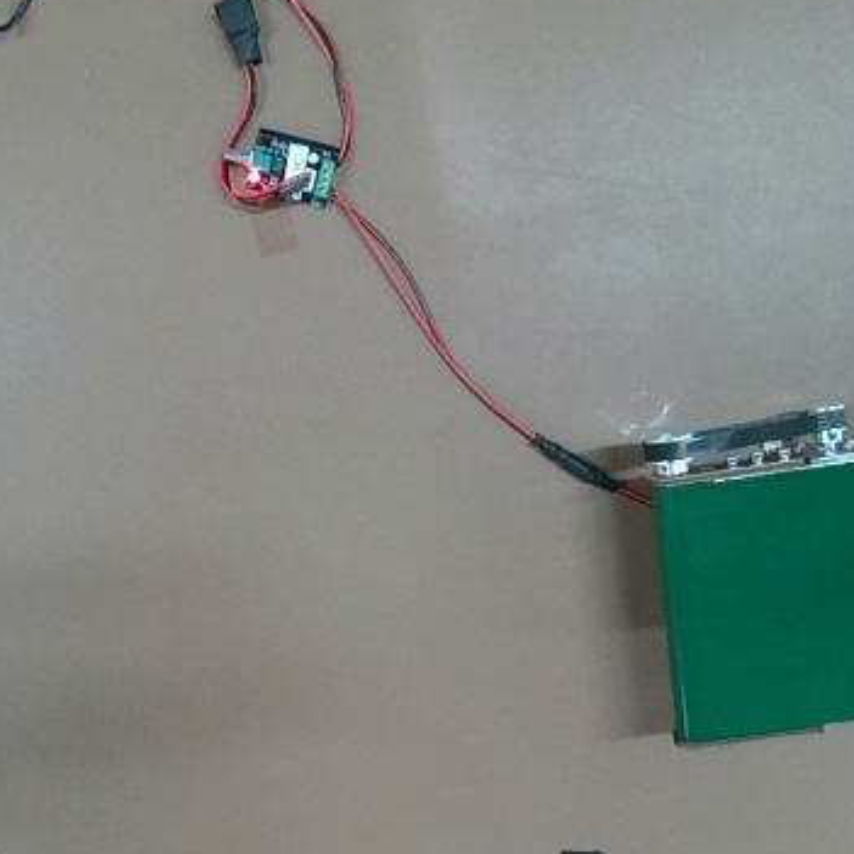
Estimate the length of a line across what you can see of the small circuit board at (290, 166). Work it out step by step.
Real span ≈ 4.9 cm
Opposite edges: (252, 154), (333, 181)
Span in pixels = √((333 - 252)² + (181 - 154)²) = 85 px
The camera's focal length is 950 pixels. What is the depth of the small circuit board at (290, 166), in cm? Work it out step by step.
Distance = focal length × real span / span in pixels = 950 × 4.9 / 85 = 54.8 cm
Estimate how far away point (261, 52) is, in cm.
54.5
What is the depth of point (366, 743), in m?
0.614
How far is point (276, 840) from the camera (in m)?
0.627
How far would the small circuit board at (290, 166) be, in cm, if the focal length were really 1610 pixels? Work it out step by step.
Distance = focal length × real span / span in pixels = 1610 × 4.9 / 85 = 92.8 cm
